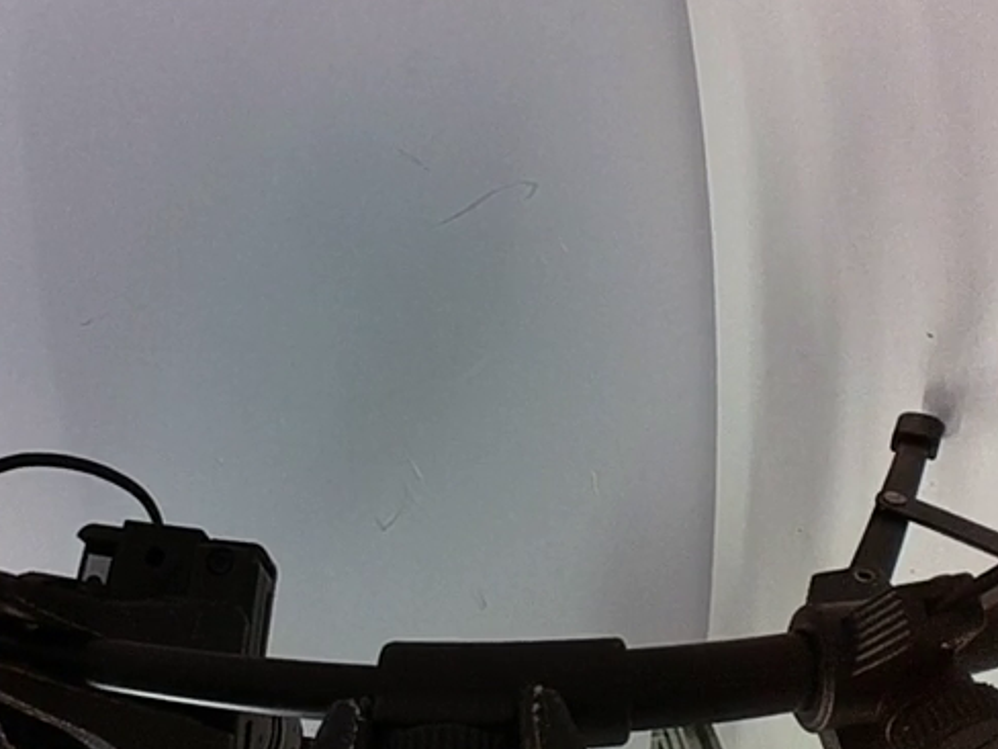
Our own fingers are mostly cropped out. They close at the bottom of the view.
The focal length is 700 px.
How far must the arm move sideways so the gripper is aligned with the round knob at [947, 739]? Probably 72 millimetres to the right.
